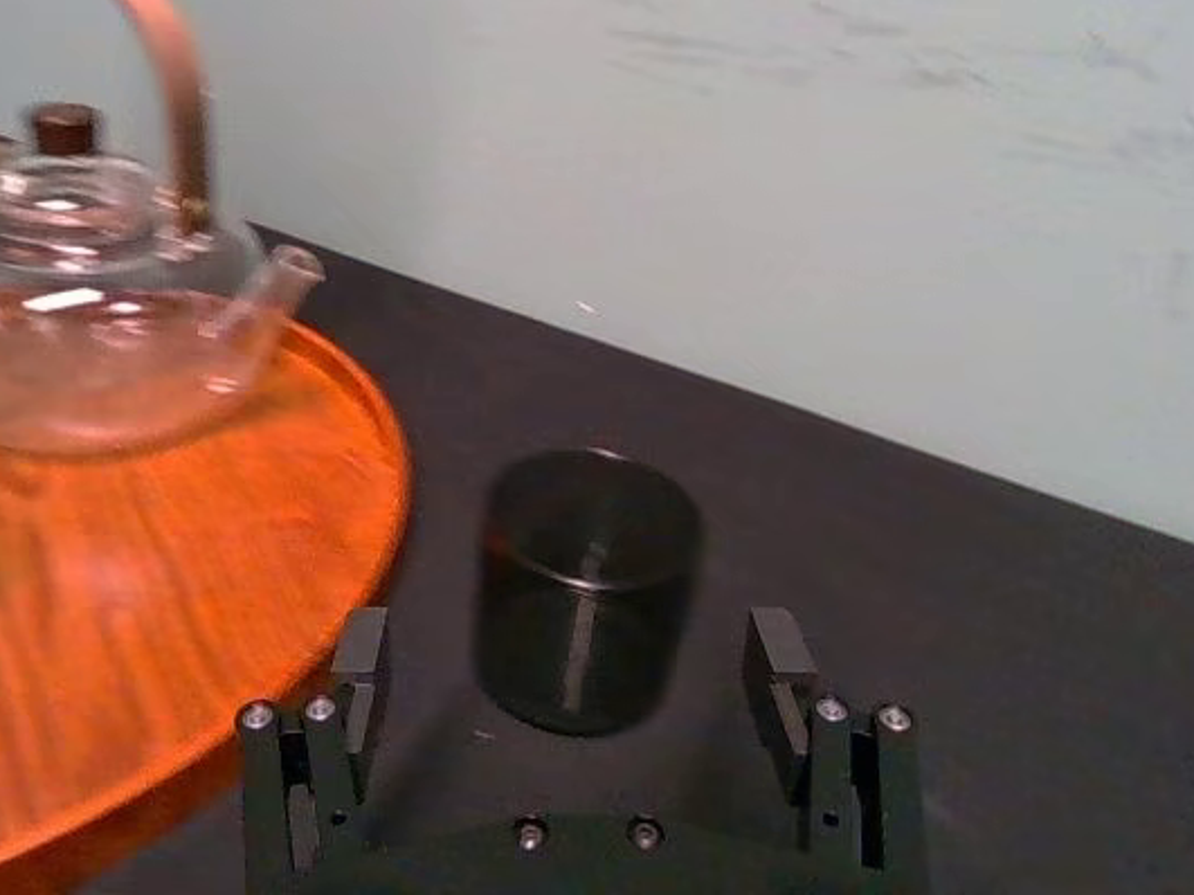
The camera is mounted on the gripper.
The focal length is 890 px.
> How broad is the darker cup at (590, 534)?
57 millimeters
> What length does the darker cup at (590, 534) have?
85 millimeters
